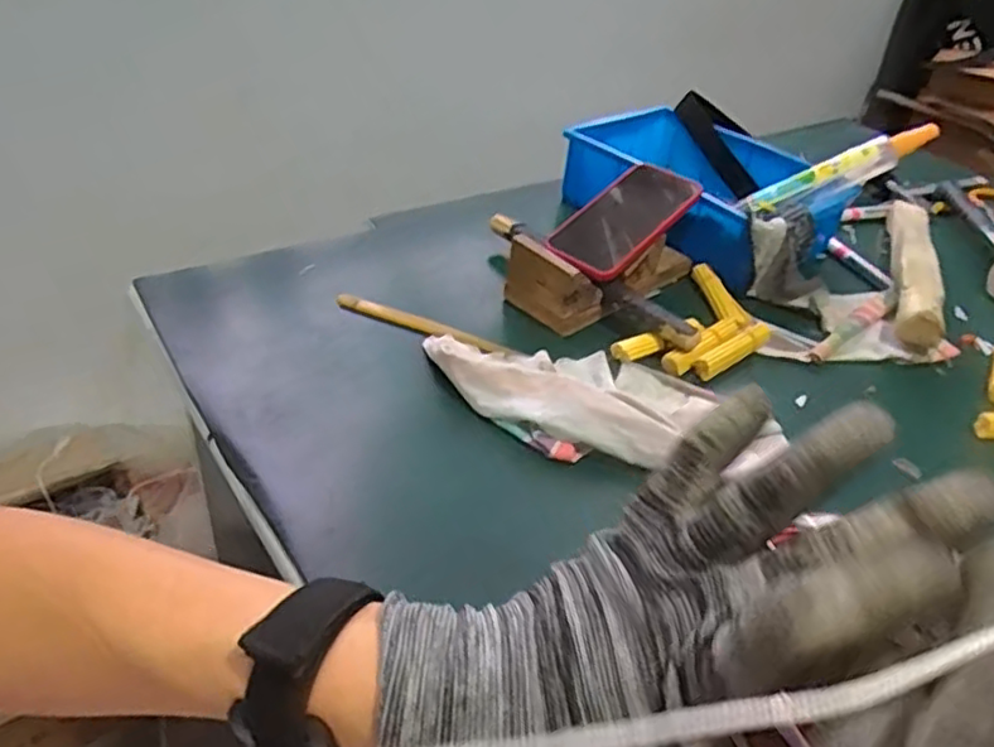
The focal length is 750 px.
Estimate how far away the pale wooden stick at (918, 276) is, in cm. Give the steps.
Opposite edges: (911, 203), (921, 353)
Actual span ≈ 16.3 cm
Span in pixels = √((921 - 911)² + (353 - 203)²) = 150 px
Depth = focal length · actual span / span in pixels = 750 · 16.3 / 150 = 81.5 cm
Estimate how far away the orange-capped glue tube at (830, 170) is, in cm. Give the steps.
Opposite edges: (749, 212), (939, 126)
Actual span ≈ 23.0 cm
Span in pixels = √((939 - 749)² + (212 - 126)²) = 209 px
Depth = focal length · actual span / span in pixels = 750 · 23.0 / 209 = 82.5 cm
